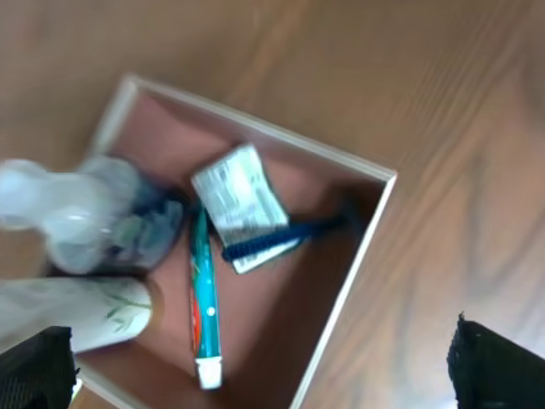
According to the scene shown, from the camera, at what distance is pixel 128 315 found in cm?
27.7

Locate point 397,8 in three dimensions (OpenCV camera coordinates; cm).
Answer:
(10.6, -16.7, 35.4)

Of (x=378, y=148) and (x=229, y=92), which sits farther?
(x=229, y=92)

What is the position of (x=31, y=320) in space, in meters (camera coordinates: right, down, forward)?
(-0.121, 0.058, 0.201)

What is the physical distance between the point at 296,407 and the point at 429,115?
23.7 cm

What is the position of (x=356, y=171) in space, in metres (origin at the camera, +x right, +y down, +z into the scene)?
(0.049, -0.019, 0.247)

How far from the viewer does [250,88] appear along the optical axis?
364 mm

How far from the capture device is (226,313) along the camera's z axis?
0.331 m

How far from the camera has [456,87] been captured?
0.334 meters

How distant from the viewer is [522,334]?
0.976 ft

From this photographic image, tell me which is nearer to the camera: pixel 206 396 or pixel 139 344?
pixel 206 396

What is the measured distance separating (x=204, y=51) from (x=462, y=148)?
9.32 inches

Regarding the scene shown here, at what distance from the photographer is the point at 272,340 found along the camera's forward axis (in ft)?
1.057

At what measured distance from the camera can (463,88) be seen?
33.3 centimetres

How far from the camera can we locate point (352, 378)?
0.311 meters

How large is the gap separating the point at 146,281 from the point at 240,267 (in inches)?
3.32

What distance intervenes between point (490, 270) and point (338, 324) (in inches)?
4.60

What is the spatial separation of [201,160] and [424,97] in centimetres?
19.0

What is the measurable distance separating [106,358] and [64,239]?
101mm

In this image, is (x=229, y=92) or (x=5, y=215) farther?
(x=229, y=92)

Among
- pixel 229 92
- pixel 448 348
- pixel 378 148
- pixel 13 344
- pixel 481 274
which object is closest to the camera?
pixel 448 348

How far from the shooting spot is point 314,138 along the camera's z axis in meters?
0.348

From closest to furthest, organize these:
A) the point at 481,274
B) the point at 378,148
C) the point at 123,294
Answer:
the point at 123,294 < the point at 481,274 < the point at 378,148
